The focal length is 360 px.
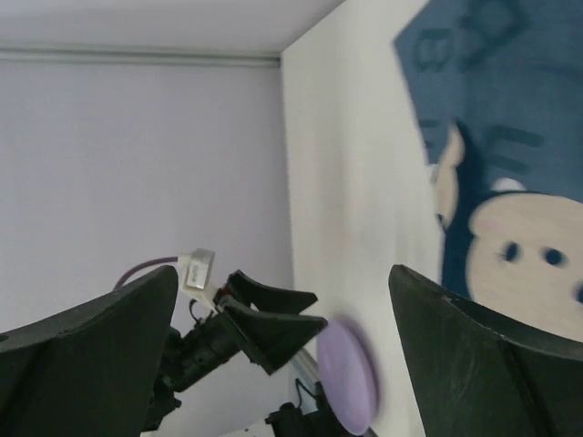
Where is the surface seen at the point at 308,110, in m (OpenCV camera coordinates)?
(0.033, -0.217, 0.695)

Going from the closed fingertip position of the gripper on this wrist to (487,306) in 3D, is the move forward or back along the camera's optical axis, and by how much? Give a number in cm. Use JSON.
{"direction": "forward", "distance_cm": 18.1}

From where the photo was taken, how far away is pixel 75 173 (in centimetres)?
75.8

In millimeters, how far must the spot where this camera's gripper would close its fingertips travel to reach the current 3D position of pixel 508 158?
267

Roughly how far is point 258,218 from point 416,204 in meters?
0.541

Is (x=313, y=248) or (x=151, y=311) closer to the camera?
(x=151, y=311)

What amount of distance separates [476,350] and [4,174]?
0.895 meters

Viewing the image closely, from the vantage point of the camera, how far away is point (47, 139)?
0.729 metres

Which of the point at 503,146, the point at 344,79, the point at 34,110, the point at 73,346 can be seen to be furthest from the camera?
the point at 34,110

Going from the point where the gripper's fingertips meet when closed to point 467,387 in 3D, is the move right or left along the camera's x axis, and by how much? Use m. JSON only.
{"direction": "right", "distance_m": 0.046}

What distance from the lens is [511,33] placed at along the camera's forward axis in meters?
0.298

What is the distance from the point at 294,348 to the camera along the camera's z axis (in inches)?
15.84

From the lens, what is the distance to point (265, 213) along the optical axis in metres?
0.925

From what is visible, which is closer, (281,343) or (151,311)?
(151,311)

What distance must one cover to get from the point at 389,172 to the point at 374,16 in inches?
8.15

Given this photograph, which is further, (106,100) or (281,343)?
(106,100)

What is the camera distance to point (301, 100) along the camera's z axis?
0.717m

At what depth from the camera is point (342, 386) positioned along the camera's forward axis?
2.240ft

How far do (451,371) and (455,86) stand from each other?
343 mm

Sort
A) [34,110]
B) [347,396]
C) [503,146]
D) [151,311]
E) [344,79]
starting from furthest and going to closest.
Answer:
[34,110] > [347,396] > [344,79] > [503,146] > [151,311]

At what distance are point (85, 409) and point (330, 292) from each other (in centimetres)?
64.4

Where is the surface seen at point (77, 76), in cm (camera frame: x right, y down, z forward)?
(-44.1, -29.9, 72.9)

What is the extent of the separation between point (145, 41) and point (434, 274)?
693 mm

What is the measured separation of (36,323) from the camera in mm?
86

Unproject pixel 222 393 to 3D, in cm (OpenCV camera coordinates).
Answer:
(-19.0, 47.5, 97.9)

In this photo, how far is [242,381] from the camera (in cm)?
99.6

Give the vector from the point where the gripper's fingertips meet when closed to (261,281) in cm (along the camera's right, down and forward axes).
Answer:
(-7.5, 14.0, 80.3)
